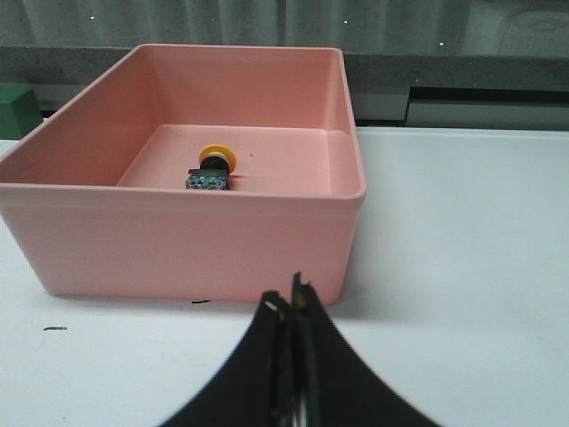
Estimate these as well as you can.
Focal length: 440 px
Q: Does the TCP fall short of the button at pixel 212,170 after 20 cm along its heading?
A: yes
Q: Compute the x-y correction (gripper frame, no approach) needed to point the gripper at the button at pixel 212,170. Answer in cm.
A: left by 7.1 cm, down by 4.5 cm
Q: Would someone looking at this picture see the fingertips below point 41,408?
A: no
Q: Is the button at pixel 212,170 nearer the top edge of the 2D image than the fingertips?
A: yes
